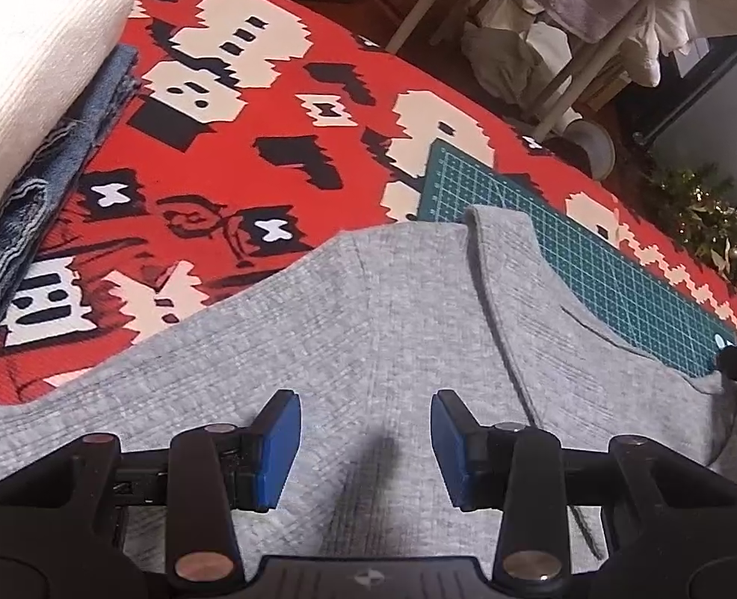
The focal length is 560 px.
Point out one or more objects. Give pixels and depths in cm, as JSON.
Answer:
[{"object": "grey knit garment", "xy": [371, 352], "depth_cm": 21.2}]

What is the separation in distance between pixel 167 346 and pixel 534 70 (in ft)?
4.697

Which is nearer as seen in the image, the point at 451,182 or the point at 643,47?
the point at 451,182

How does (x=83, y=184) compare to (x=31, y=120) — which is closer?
(x=31, y=120)

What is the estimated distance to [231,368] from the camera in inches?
7.32

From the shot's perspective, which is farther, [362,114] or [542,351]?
[362,114]

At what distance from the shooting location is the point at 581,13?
818mm

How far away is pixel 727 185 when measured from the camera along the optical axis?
147.0 cm

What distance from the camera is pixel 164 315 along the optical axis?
0.616ft

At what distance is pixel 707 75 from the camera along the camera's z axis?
53.26 inches

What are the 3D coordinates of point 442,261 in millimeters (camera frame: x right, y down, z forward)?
(34, -17, 253)

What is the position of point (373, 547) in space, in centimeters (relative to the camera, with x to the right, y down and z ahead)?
(0.2, 8.4, 17.5)

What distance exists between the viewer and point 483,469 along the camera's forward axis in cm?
10.2

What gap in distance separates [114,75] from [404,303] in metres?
0.152

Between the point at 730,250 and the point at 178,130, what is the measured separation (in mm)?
1767

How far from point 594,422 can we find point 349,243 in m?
0.142

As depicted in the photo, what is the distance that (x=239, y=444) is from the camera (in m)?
0.107

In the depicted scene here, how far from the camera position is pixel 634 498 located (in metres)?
0.074
